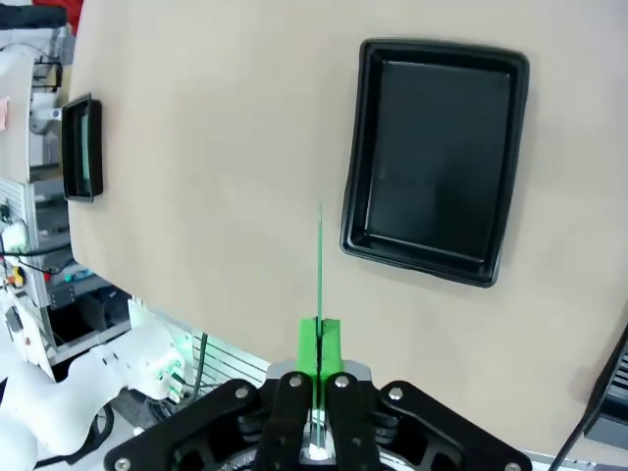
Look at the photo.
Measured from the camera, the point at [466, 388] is 31 cm away.
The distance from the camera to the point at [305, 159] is 35 cm.
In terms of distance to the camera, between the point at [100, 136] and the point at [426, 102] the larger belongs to the point at [100, 136].
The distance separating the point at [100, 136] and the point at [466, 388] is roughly 65 cm.
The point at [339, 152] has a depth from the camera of 33 cm.
